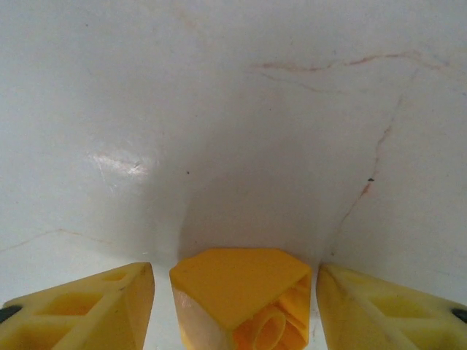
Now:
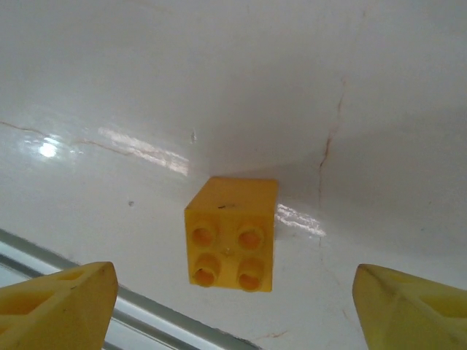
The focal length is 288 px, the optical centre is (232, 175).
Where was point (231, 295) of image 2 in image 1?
out of view
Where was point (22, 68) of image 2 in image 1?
out of view
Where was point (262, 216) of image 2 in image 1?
moved
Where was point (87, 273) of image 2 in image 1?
on the gripper
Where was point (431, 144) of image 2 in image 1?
out of view
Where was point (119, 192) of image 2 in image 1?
out of view
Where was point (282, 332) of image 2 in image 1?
out of view
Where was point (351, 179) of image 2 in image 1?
out of view
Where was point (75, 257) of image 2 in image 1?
out of view
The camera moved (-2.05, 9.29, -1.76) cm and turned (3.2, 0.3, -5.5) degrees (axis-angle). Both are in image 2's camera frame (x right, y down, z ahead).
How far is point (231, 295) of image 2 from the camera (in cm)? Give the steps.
Match in image 1: out of view, so can't triangulate
Depth ≈ 15.5 cm
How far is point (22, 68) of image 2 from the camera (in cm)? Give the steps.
Match in image 1: out of view, so can't triangulate
Depth ≈ 13.6 cm
